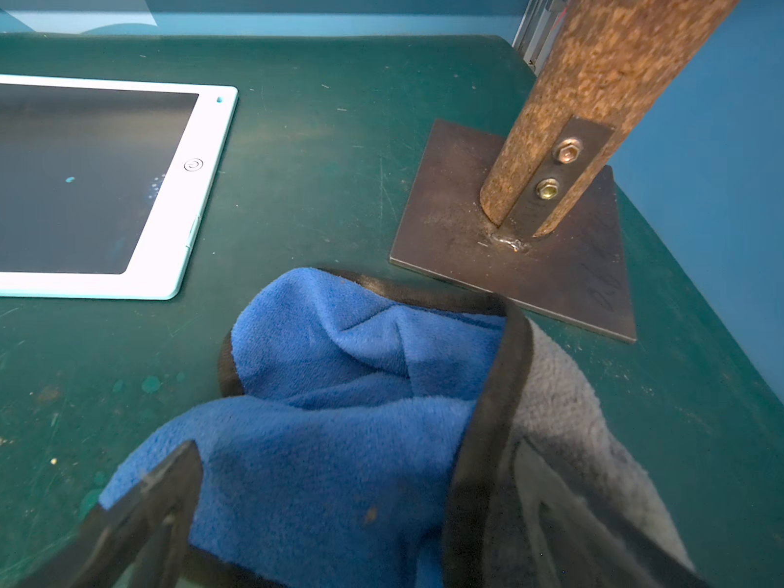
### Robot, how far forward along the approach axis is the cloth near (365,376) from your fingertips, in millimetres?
Estimated 57 millimetres.

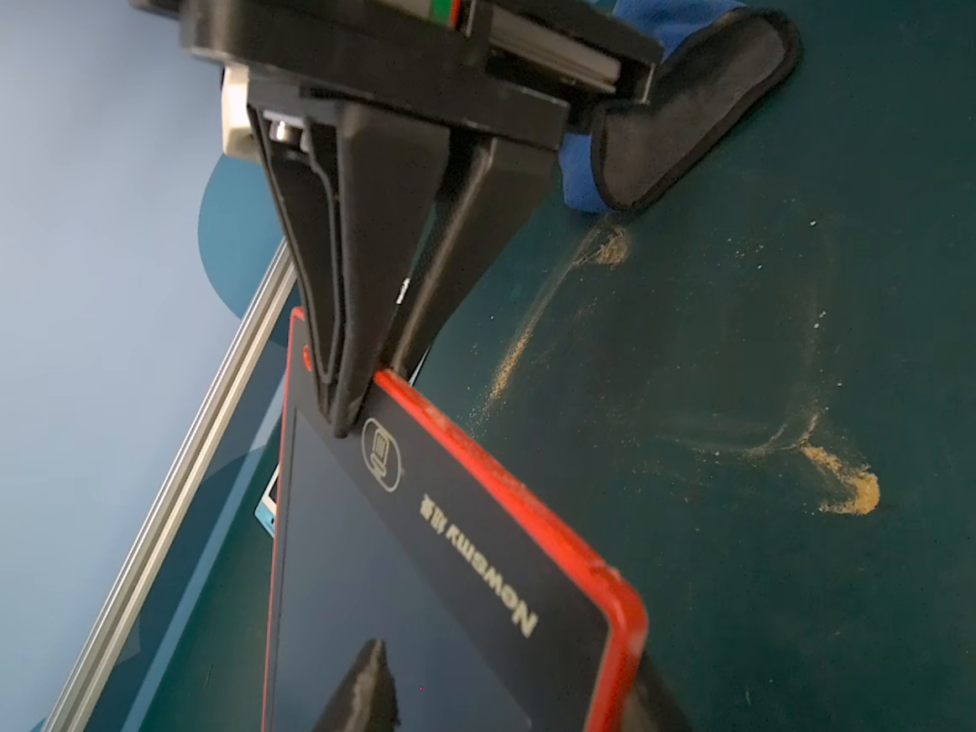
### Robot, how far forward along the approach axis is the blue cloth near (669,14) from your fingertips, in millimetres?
Estimated 353 millimetres.

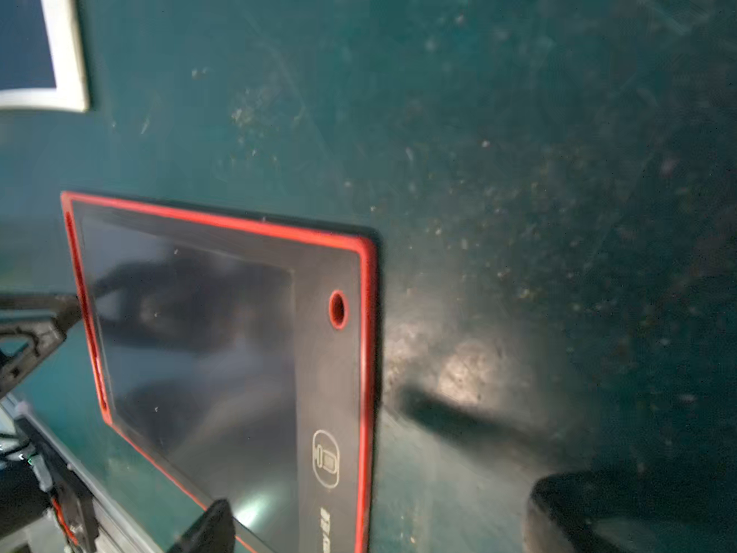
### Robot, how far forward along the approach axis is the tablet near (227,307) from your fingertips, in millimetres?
Estimated 74 millimetres.

